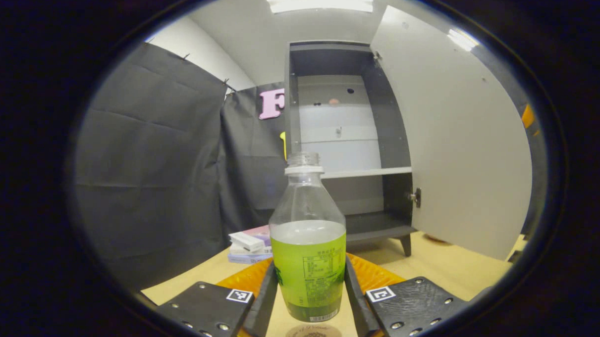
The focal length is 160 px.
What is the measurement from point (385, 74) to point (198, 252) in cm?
148.8

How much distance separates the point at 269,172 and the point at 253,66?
270.9cm

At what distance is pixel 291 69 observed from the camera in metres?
0.541

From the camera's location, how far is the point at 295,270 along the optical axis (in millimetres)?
92

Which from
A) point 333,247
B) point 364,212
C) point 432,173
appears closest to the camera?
point 333,247

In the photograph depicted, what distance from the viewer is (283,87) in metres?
1.359

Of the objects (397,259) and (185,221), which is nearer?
(397,259)

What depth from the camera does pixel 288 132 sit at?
453mm

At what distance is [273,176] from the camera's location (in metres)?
1.132

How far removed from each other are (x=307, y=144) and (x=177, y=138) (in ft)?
2.822

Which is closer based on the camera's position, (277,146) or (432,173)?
(432,173)

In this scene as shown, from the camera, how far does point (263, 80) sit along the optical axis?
295.8 cm

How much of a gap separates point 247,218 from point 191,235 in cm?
45.8

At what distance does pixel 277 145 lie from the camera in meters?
1.203

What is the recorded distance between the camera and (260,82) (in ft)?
9.873

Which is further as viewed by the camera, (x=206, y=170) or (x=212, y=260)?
(x=206, y=170)

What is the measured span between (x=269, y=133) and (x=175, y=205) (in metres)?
0.926

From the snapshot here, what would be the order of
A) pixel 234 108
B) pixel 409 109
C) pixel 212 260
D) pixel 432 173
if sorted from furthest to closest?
1. pixel 234 108
2. pixel 212 260
3. pixel 409 109
4. pixel 432 173

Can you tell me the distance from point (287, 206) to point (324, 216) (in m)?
0.029

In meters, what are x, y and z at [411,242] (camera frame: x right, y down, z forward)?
(0.468, 0.352, 0.476)

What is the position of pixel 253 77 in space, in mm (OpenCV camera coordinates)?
(-1023, -2219, 2790)

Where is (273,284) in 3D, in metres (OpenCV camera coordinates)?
(-0.023, 0.104, 0.092)

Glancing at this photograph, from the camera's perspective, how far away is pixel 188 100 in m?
0.880
